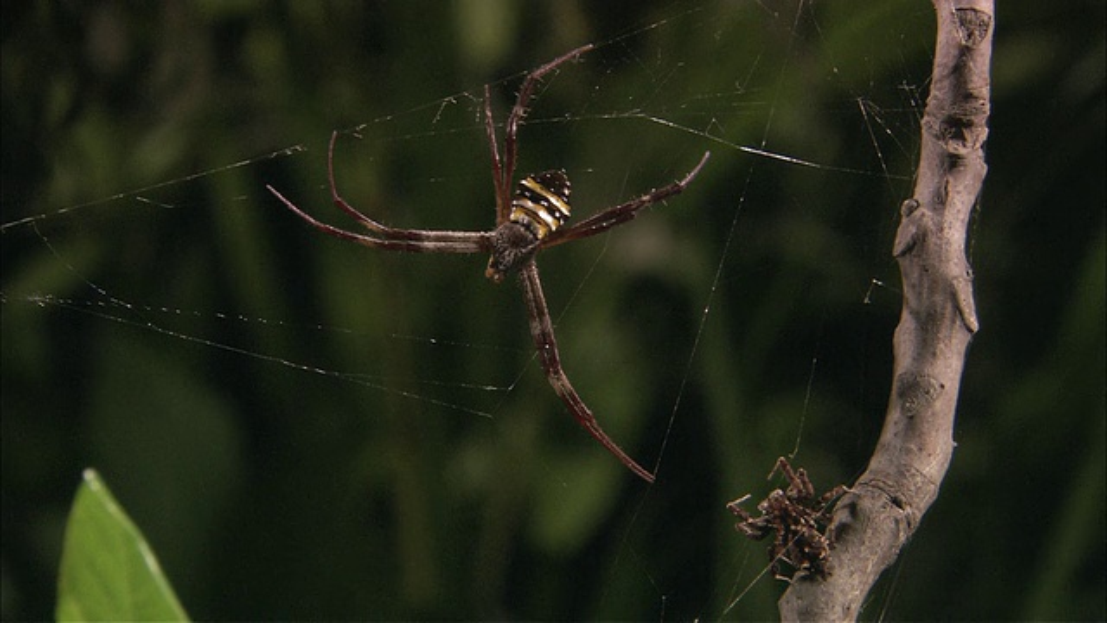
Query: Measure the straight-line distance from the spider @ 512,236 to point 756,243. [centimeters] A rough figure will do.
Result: 5 cm
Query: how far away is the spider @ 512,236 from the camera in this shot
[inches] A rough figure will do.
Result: 8 in
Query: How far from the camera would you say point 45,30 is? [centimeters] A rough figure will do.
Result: 20 cm
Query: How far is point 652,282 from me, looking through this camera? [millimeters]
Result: 239 mm
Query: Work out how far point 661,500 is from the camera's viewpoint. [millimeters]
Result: 235 mm
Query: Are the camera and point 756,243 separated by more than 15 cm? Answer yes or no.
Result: yes
